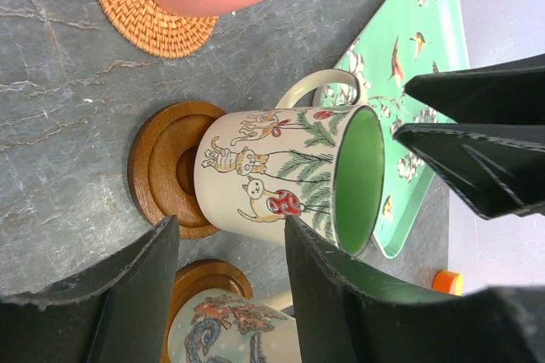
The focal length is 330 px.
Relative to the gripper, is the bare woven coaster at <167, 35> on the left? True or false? True.
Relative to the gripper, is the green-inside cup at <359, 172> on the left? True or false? False.
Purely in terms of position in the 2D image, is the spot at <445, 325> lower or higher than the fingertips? Lower.
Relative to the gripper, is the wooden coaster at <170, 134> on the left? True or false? True.
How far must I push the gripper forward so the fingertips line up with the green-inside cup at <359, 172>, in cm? 7 centimetres.
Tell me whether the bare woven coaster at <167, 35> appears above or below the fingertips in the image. Above.
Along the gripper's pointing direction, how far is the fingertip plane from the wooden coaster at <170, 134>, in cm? 10 centimetres.
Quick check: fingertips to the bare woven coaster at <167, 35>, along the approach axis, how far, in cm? 15 centimetres.
